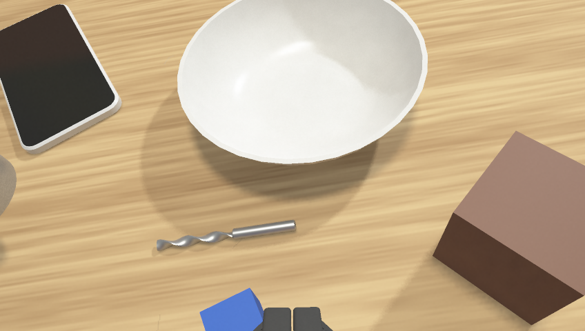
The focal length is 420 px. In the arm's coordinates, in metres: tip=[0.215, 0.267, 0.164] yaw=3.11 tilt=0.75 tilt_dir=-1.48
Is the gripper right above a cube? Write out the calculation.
Cube: at (522, 230)
Going straight down, the gripper lands: below the picture
Gap right in the picture ≈ 0.093 m
Gap up in the picture ≈ 0.039 m
Picture right, in the arm's axes = (cos(yaw), sin(yaw)) = (cos(3.11), sin(3.11)) = (-1.000, 0.032)
Picture up, in the arm's axes = (-sin(yaw), cos(yaw)) = (-0.032, -1.000)
Move = gap right × picture right + gap up × picture up = 0.093 × (-1.000, 0.032) + 0.039 × (-0.032, -1.000) = (-0.094, -0.036) m
Target = tip + move = (0.215, 0.267) + (-0.094, -0.036) = (0.121, 0.231) m
Distance to move = √((-0.094)² + (-0.036)²) = 0.101 m
Lined up (within 0.02 m)? 0.101 ≥ 0.02, so no
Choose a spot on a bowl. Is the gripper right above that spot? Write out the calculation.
Bowl: at (301, 77)
Going straight down, the gripper lands: below the picture
Gap right in the picture ≈ 0.000 m
Gap up in the picture ≈ 0.185 m
Picture right, in the arm's axes = (cos(yaw), sin(yaw)) = (cos(3.11), sin(3.11)) = (-1.000, 0.032)
Picture up, in the arm's axes = (-sin(yaw), cos(yaw)) = (-0.032, -1.000)
Move = gap right × picture right + gap up × picture up = 0.000 × (-1.000, 0.032) + 0.185 × (-0.032, -1.000) = (-0.006, -0.185) m
Target = tip + move = (0.215, 0.267) + (-0.006, -0.185) = (0.209, 0.082) m
Distance to move = √((-0.006)² + (-0.185)²) = 0.185 m
Lined up (within 0.02 m)? 0.185 ≥ 0.02, so no
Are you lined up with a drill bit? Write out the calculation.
Drill bit: at (233, 234)
Going straight down, the gripper lands: below the picture
Gap right in the picture ≈ -0.042 m
Gap up in the picture ≈ 0.066 m
Picture right, in the arm's axes = (cos(yaw), sin(yaw)) = (cos(3.11), sin(3.11)) = (-1.000, 0.032)
Picture up, in the arm's axes = (-sin(yaw), cos(yaw)) = (-0.032, -1.000)
Move = gap right × picture right + gap up × picture up = -0.042 × (-1.000, 0.032) + 0.066 × (-0.032, -1.000) = (0.040, -0.067) m
Target = tip + move = (0.215, 0.267) + (0.040, -0.067) = (0.255, 0.200) m
Distance to move = √(0.040² + (-0.067)²) = 0.078 m
Lined up (within 0.02 m)? 0.078 ≥ 0.02, so no
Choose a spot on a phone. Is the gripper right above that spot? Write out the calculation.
Phone: at (52, 79)
Going straight down, the gripper lands: below the picture
Gap right in the picture ≈ -0.194 m
Gap up in the picture ≈ 0.204 m
Picture right, in the arm's axes = (cos(yaw), sin(yaw)) = (cos(3.11), sin(3.11)) = (-1.000, 0.032)
Picture up, in the arm's axes = (-sin(yaw), cos(yaw)) = (-0.032, -1.000)
Move = gap right × picture right + gap up × picture up = -0.194 × (-1.000, 0.032) + 0.204 × (-0.032, -1.000) = (0.187, -0.210) m
Target = tip + move = (0.215, 0.267) + (0.187, -0.210) = (0.402, 0.057) m
Distance to move = √(0.187² + (-0.210)²) = 0.281 m
Lined up (within 0.02 m)? 0.281 ≥ 0.02, so no
